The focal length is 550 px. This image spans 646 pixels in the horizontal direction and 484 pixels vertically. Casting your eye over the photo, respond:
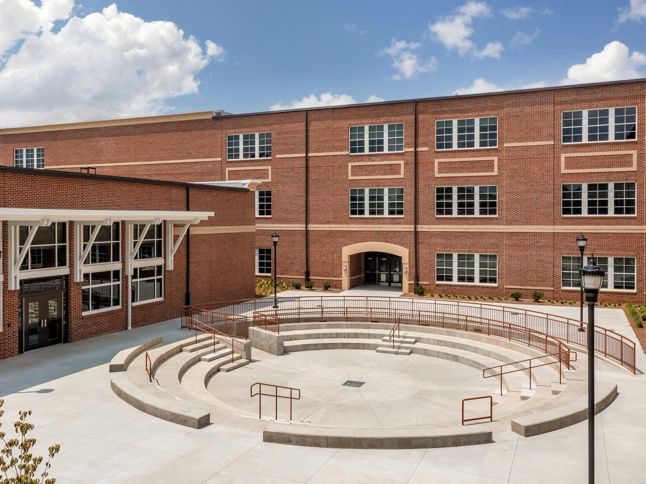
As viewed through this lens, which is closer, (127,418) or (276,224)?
(127,418)

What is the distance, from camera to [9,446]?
6.11 metres

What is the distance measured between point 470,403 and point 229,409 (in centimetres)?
719

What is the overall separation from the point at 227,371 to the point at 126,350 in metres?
3.72

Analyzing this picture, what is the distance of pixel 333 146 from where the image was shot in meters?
36.6

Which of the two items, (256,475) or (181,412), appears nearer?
(256,475)

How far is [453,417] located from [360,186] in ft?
74.6

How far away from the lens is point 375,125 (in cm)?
3567

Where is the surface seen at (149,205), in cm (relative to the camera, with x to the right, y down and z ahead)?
(-775, -163, 2429)

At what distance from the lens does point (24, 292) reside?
18.9 m

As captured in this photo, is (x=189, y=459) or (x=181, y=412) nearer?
(x=189, y=459)

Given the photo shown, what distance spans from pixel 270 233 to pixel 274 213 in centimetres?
142

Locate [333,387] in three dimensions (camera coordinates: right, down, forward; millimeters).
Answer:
(323, 4745, 17792)

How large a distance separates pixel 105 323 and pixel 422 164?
21243 millimetres

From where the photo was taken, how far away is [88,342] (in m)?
20.5

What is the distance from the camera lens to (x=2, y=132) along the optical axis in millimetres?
46544

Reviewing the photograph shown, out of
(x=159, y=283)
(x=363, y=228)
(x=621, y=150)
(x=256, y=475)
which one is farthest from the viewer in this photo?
(x=363, y=228)

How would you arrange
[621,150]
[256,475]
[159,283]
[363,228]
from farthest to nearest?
1. [363,228]
2. [621,150]
3. [159,283]
4. [256,475]

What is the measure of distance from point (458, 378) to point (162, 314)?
44.9ft

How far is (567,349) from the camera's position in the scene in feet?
62.9

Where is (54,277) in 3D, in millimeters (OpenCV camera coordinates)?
(-9914, 1321, 19964)

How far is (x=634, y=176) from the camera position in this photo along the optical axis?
1201 inches

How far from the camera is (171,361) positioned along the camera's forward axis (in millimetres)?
18472
